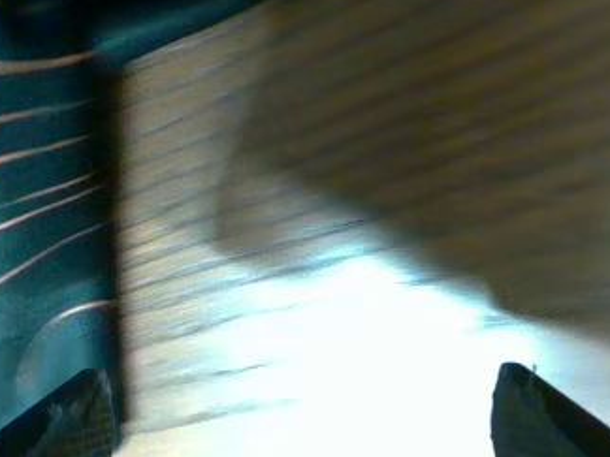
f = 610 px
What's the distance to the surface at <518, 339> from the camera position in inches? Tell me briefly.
Approximately 5 in.
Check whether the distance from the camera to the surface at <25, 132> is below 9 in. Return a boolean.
true
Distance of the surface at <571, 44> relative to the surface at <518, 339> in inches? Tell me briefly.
Estimated: 2 in.
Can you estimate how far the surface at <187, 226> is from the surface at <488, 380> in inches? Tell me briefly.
Straight line: 3 in.
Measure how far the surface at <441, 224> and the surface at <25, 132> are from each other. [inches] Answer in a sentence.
My estimate is 3 in.
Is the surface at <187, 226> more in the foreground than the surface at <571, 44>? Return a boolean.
false
